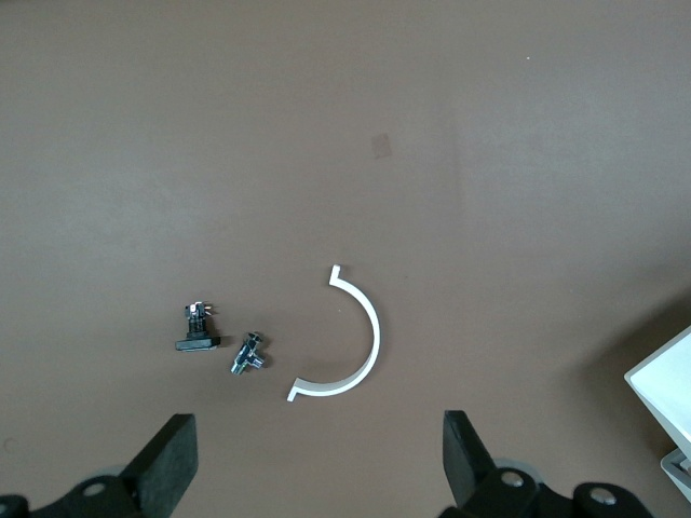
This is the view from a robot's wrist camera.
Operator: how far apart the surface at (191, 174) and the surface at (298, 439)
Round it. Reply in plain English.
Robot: I'd say 16 in.
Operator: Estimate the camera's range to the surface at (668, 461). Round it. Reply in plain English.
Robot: The depth is 22 in.
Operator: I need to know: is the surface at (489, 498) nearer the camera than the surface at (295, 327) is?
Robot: yes
